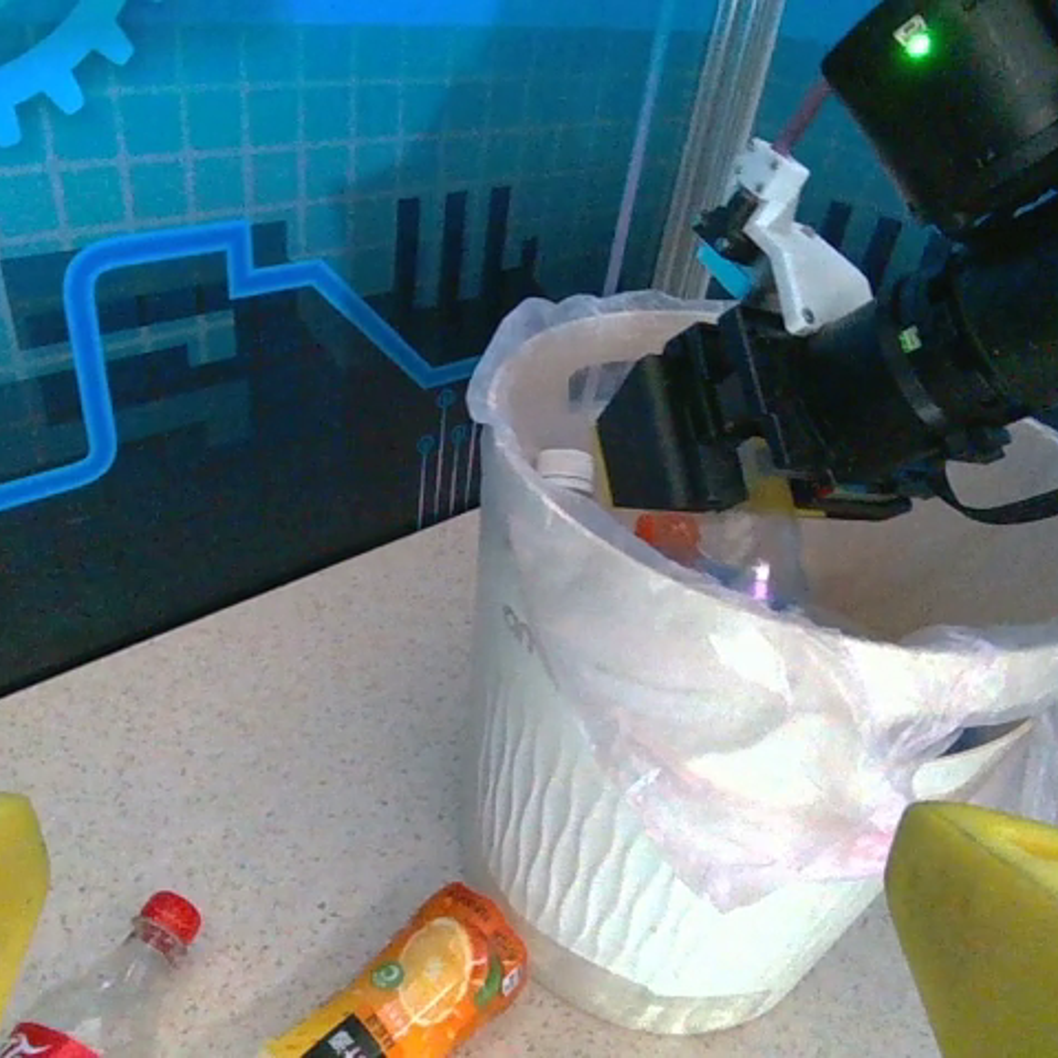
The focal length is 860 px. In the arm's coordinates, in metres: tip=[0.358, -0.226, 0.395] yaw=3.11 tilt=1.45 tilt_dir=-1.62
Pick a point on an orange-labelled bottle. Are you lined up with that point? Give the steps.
Orange-labelled bottle: at (417, 981)
Where the gripper would land if lowered straight down: below the picture
Gap right in the picture: about 0.012 m
Gap up in the picture: about 0.151 m
Picture right, in the arm's axes = (cos(yaw), sin(yaw)) = (cos(3.11), sin(3.11)) = (-1.000, 0.032)
Picture up, in the arm's axes = (-sin(yaw), cos(yaw)) = (-0.032, -1.000)
Move = gap right * picture right + gap up * picture up = 0.012 * (-1.000, 0.032) + 0.151 * (-0.032, -1.000) = (-0.017, -0.151) m
Goal = tip + move = (0.358, -0.226) + (-0.017, -0.151) = (0.341, -0.377) m
Distance to move = sqrt((-0.017)^2 + (-0.151)^2) = 0.152 m
Lined up (within 0.02 m)? 0.152 >= 0.02, so no
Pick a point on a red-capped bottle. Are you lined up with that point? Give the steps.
Red-capped bottle: at (113, 981)
Where the gripper would land if lowered straight down: below the picture
Gap right in the picture: about -0.128 m
Gap up in the picture: about 0.148 m
Picture right, in the arm's axes = (cos(yaw), sin(yaw)) = (cos(3.11), sin(3.11)) = (-1.000, 0.032)
Picture up, in the arm's axes = (-sin(yaw), cos(yaw)) = (-0.032, -1.000)
Move = gap right * picture right + gap up * picture up = -0.128 * (-1.000, 0.032) + 0.148 * (-0.032, -1.000) = (0.123, -0.152) m
Goal = tip + move = (0.358, -0.226) + (0.123, -0.152) = (0.481, -0.378) m
Distance to move = sqrt(0.123^2 + (-0.152)^2) = 0.196 m
Lined up (within 0.02 m)? 0.196 >= 0.02, so no
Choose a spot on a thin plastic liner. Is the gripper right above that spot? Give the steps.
Thin plastic liner: at (783, 761)
Where the gripper would land if lowered straight down: below the picture
Gap right in the picture: about 0.113 m
Gap up in the picture: about 0.124 m
Picture right, in the arm's axes = (cos(yaw), sin(yaw)) = (cos(3.11), sin(3.11)) = (-1.000, 0.032)
Picture up, in the arm's axes = (-sin(yaw), cos(yaw)) = (-0.032, -1.000)
Move = gap right * picture right + gap up * picture up = 0.113 * (-1.000, 0.032) + 0.124 * (-0.032, -1.000) = (-0.117, -0.120) m
Goal = tip + move = (0.358, -0.226) + (-0.117, -0.120) = (0.241, -0.346) m
Distance to move = sqrt((-0.117)^2 + (-0.120)^2) = 0.168 m
Lined up (within 0.02 m)? 0.168 >= 0.02, so no
